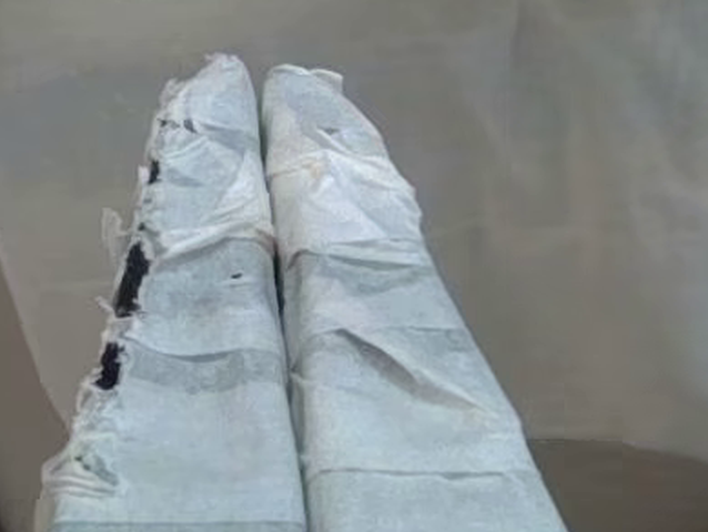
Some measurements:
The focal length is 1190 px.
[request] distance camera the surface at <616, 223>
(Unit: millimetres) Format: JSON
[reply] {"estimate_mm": 476}
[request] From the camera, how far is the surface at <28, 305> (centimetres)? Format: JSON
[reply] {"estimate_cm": 47.1}
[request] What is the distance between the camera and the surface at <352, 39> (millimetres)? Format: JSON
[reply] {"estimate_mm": 429}
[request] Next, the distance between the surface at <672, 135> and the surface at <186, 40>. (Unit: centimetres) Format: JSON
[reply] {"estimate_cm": 18.2}
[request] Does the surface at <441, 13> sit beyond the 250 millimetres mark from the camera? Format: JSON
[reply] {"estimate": true}
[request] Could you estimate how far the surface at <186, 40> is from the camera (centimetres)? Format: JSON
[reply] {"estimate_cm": 41.9}
